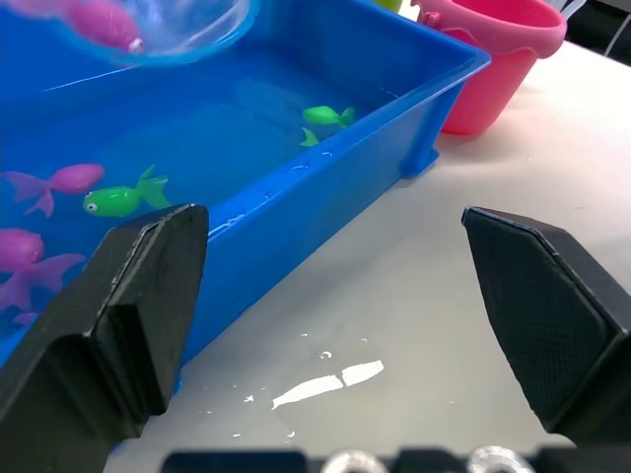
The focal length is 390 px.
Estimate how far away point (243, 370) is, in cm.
17.3
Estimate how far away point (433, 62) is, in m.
0.256
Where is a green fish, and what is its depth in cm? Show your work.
Pixel: (120, 199)
Endpoints: (84, 203), (164, 185)
Size in pixels = √((164 − 84)² + (203 − 185)²) = 82 px
Actual size ≈ 3.9 cm
Distance from the camera = focal length × actual size ÷ size in pixels = 390 × 3.9 ÷ 82 = 18.5 cm
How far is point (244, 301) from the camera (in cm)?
17.8
